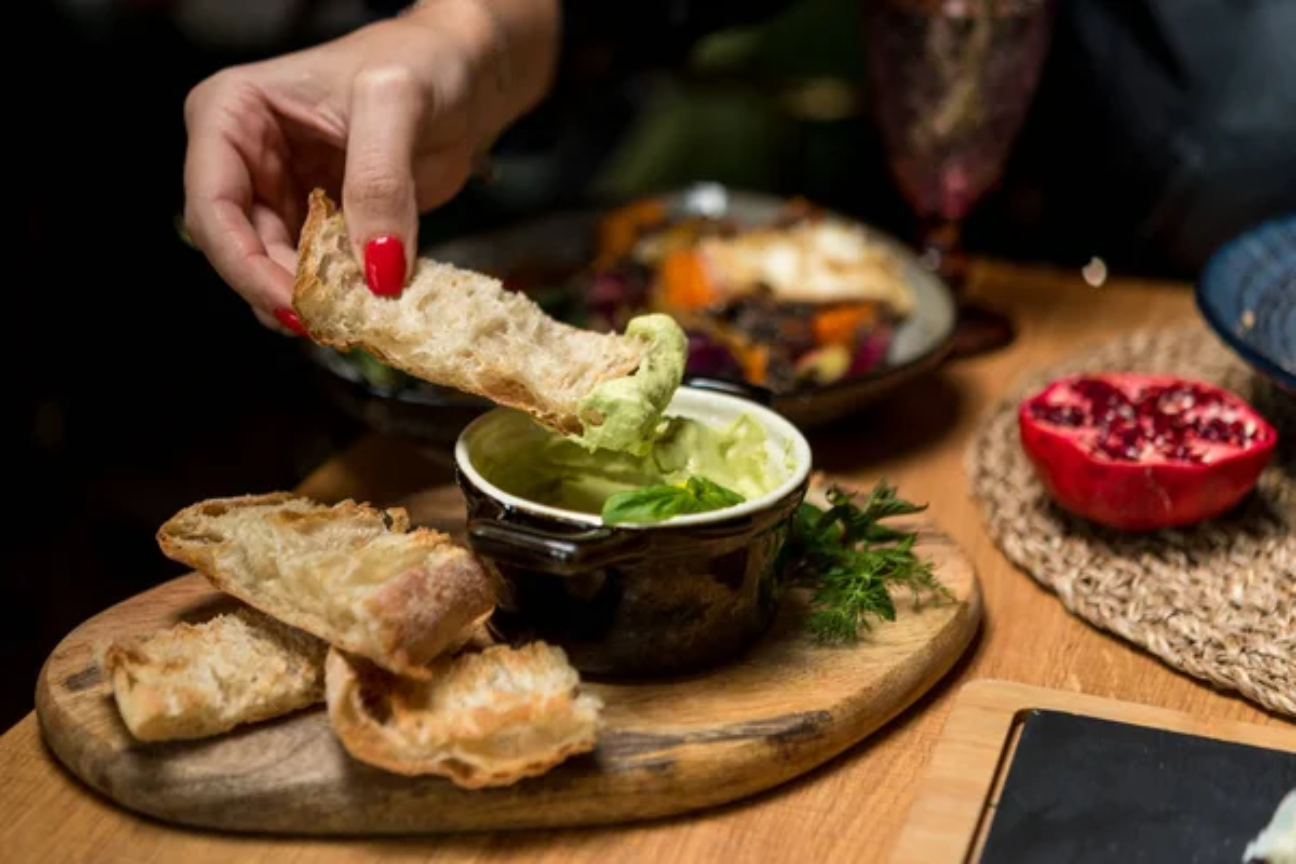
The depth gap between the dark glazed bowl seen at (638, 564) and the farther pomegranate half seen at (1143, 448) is 129 millimeters.
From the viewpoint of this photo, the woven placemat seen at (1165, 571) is 849 millimeters away.
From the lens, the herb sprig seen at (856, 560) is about 815 millimeters away.
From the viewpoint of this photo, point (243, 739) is 720 millimeters away.
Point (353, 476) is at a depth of 937 millimeters.
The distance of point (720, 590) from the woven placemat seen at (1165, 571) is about 190 millimeters.
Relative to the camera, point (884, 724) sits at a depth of 772 millimeters.
